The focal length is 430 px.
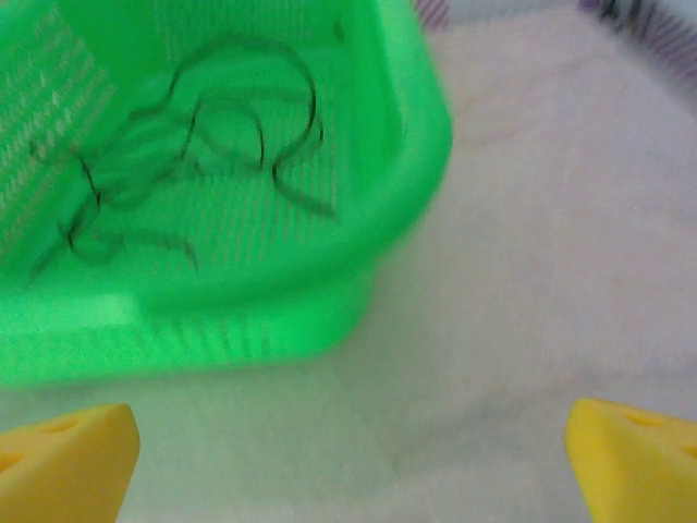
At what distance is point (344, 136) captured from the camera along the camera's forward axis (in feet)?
0.924

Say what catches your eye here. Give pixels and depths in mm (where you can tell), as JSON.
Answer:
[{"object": "green basket", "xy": [419, 131], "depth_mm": 122}, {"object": "black cables", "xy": [314, 114]}]

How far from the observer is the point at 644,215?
21.4 centimetres

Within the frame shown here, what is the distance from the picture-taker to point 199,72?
0.388 meters

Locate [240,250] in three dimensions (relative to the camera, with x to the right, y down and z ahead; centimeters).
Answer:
(-5.6, -0.7, 23.3)

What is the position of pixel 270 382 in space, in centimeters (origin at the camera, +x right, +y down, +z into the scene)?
(-3.1, 5.2, 18.4)

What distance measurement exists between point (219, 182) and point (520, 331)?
0.199m

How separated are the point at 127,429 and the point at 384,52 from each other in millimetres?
152

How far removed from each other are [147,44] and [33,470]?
40.1cm

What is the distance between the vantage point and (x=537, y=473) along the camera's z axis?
0.482 ft

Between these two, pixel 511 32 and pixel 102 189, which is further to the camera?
pixel 511 32

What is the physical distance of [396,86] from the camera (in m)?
0.141

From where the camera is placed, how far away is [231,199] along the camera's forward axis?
0.861 feet

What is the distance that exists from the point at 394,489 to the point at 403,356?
0.052m

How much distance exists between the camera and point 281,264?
98mm

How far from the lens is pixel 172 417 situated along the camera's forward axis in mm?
180

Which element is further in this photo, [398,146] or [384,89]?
[384,89]
